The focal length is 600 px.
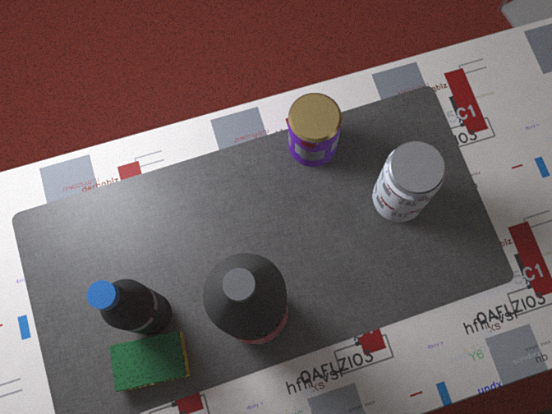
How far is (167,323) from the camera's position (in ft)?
2.769

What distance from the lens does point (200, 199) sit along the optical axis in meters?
0.903

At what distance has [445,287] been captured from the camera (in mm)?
860

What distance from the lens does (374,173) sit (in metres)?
0.907

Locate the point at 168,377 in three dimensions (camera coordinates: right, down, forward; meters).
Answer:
(-0.142, 0.226, 0.804)

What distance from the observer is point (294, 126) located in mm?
812

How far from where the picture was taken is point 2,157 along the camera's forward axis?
5.563ft

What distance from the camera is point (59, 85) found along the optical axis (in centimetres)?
174.9

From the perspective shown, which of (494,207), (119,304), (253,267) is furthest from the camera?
(494,207)

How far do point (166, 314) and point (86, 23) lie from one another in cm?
126.3

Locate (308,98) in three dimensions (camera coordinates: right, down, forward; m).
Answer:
(0.045, -0.150, 0.823)

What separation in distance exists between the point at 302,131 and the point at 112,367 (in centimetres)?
40.5

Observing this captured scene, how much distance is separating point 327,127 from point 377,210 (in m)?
0.158

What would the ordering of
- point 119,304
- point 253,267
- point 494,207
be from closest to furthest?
1. point 253,267
2. point 119,304
3. point 494,207

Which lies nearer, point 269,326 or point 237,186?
point 269,326

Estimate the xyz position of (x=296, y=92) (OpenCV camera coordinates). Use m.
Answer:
(0.032, -0.181, 0.947)

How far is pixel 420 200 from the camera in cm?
76.9

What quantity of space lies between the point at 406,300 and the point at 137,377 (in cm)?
38.6

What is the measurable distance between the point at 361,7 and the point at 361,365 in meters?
1.272

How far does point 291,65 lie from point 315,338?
108.5cm

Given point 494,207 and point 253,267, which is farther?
point 494,207

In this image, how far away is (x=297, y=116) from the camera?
0.816m
